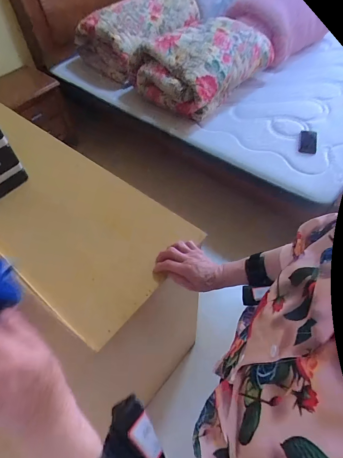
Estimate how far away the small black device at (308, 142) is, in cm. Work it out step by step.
Edge pixels: (307, 130), (307, 154)
Actual size ≈ 11.2 cm
Size in the image = 154 - 130 = 24 px
Focal length ≈ 290 px
Distance from the camera = focal length × actual size / size in the image = 290 × 11.2 / 24 = 135.3 cm
